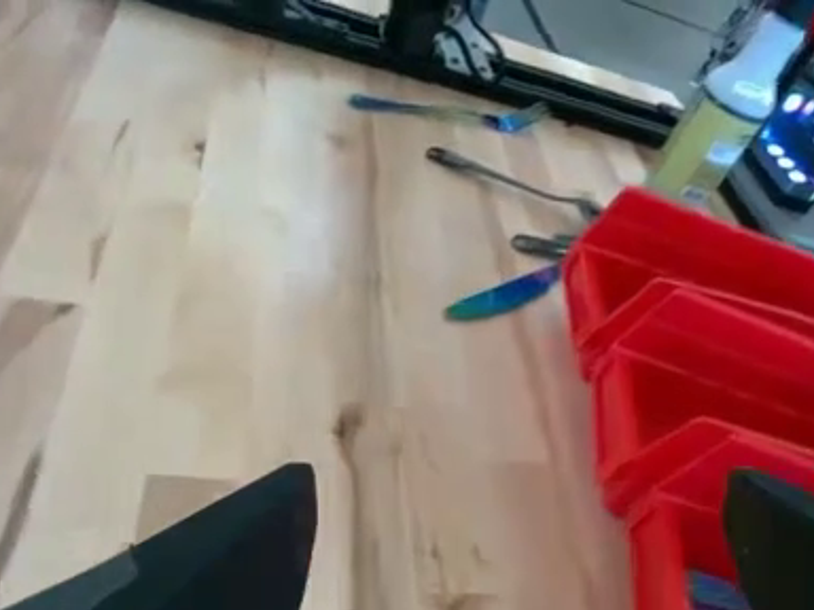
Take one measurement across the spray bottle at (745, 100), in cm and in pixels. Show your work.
True size ≈ 6.7 cm
Edges: (705, 76), (768, 114)
Apparent size = √((768 - 705)² + (114 - 76)²) = 74 px
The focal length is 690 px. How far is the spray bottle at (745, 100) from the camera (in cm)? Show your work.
Depth = focal length × true size / apparent size = 690 × 6.7 / 74 = 62.5 cm
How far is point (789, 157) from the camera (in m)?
3.460
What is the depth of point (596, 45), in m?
3.777
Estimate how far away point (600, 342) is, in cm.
43.4
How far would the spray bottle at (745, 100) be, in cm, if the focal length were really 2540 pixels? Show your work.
Depth = focal length × true size / apparent size = 2540 × 6.7 / 74 = 230.0 cm
